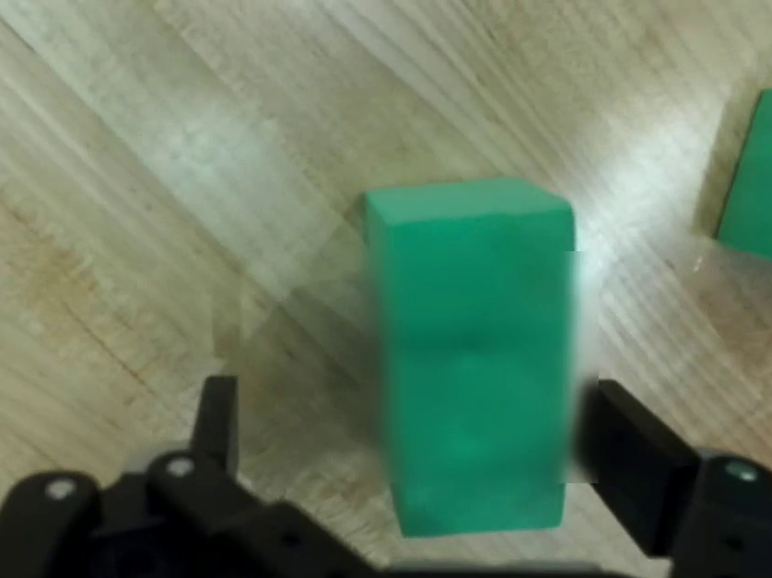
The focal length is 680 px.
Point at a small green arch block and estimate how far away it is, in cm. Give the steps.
Pixel: (479, 369)
Edge pixels: (382, 363), (573, 350)
Size in pixels = sqrt((573 - 382)^2 + (363 - 350)^2) = 191 px
Physical size: about 4.0 cm
Distance = focal length * physical size / size in pixels = 680 * 4.0 / 191 = 14.2 cm
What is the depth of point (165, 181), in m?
0.16
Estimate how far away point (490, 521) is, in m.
0.16
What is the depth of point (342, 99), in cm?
15.7
